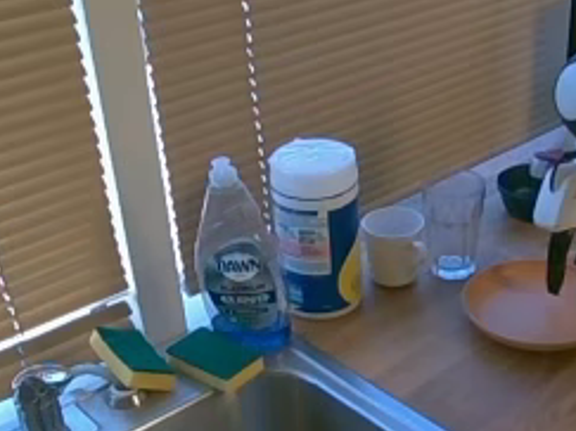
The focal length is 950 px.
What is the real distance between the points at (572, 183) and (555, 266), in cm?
12.5
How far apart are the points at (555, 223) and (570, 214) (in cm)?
2.9
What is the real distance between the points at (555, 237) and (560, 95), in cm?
21.5
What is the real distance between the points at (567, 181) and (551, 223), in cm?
5.4
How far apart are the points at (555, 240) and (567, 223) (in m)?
0.041
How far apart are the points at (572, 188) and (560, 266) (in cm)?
11.5
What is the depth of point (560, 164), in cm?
112.2
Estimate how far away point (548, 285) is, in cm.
122.2
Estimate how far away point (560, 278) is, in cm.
120.7
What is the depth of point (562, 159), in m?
1.121
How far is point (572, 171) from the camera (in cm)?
112.6
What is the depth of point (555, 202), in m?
1.126
